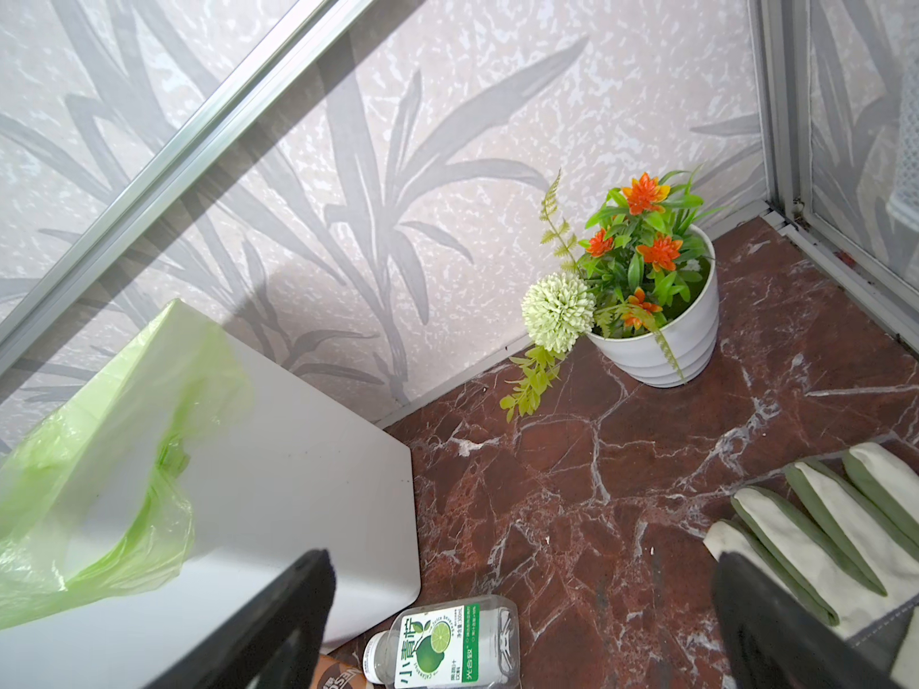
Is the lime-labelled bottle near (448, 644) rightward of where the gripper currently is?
no
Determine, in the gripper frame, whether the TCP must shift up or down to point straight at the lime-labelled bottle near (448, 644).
down
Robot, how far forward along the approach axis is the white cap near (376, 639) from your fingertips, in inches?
6.5
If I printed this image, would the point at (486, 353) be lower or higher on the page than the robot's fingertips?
higher
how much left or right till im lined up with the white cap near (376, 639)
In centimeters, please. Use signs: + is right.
-13.8
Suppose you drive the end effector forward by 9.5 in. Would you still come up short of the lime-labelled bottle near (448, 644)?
no
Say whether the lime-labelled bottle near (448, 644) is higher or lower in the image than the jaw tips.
lower
